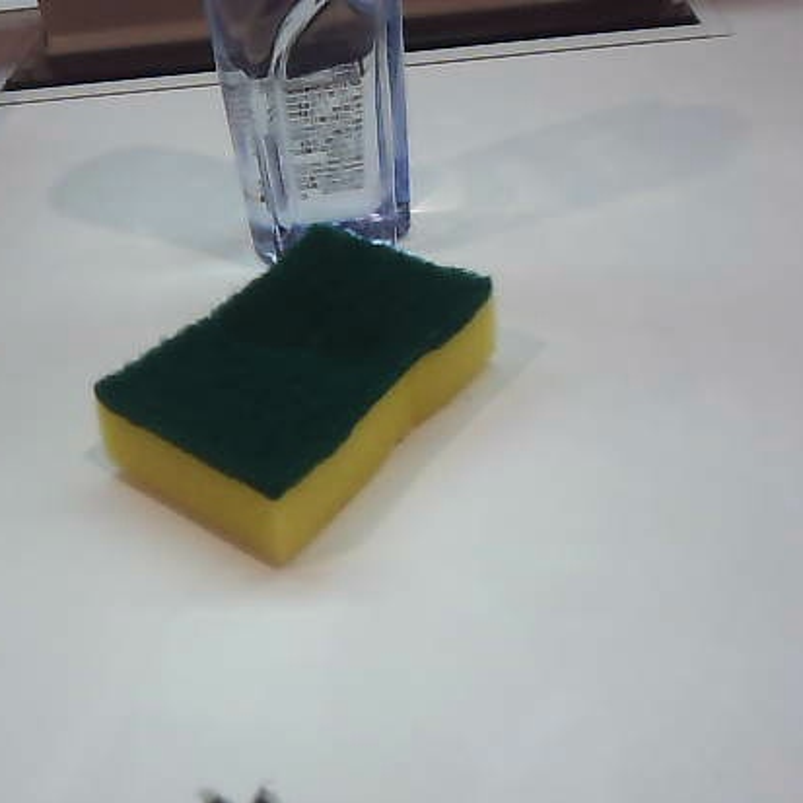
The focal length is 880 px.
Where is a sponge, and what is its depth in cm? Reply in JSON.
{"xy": [300, 399], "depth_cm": 23.9}
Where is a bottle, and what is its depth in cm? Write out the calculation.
Position in the image: (312, 127)
Endpoints: (231, 131), (405, 122)
Size in pixels = sqrt((405 - 231)^2 + (131 - 122)^2) = 174 px
True size ≈ 6.0 cm
Distance from the camera = focal length * true size / size in pixels = 880 * 6.0 / 174 = 30.3 cm
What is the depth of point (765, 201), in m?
0.332
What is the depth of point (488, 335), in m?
0.273
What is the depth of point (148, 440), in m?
0.240
